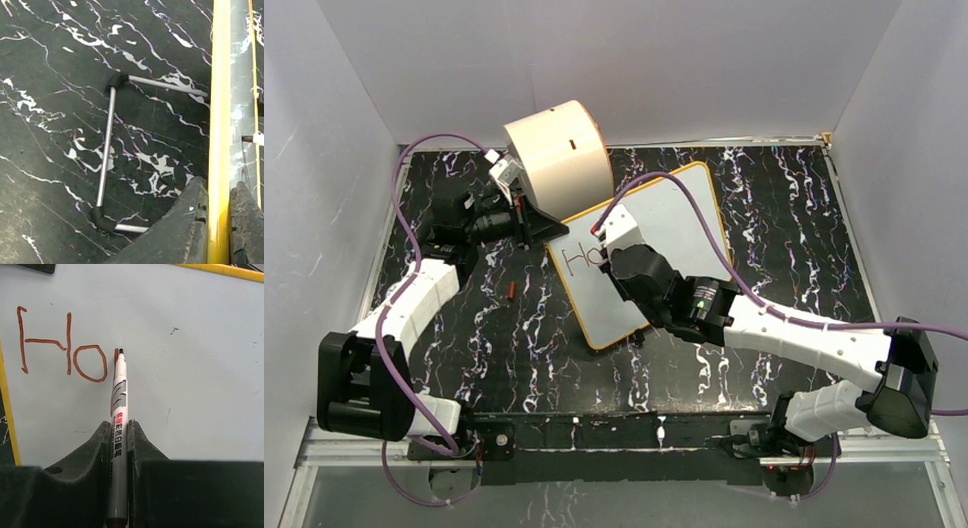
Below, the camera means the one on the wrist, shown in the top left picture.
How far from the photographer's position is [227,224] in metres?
0.115

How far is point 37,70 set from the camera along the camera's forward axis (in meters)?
0.416

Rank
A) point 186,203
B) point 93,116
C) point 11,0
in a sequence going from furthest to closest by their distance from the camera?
point 11,0 > point 93,116 > point 186,203

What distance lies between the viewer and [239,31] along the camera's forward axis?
158mm

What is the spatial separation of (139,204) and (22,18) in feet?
0.667

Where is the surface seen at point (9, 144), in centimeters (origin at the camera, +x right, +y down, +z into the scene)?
(-9.3, 1.0, 37.5)

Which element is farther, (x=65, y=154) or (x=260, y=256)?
(x=65, y=154)

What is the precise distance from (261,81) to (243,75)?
38.7cm

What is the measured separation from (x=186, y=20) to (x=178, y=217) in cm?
44.5

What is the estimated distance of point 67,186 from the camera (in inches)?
14.75

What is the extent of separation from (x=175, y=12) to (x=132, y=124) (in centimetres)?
16.8

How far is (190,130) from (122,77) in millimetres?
84

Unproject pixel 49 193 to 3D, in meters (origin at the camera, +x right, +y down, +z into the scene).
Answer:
(-0.062, 0.048, 0.367)

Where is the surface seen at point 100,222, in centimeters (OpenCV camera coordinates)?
(-2.4, 7.4, 36.9)

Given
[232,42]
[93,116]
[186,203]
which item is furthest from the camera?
[93,116]

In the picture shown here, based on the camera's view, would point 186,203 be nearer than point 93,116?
Yes

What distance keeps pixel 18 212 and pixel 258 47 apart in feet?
1.154

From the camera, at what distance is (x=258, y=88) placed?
0.514m

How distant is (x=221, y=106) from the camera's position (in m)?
0.142

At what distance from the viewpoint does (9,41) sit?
41.9 centimetres

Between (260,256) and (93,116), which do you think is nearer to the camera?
(260,256)

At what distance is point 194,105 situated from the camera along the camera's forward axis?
46.2 centimetres

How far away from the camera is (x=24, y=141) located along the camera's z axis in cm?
38.0
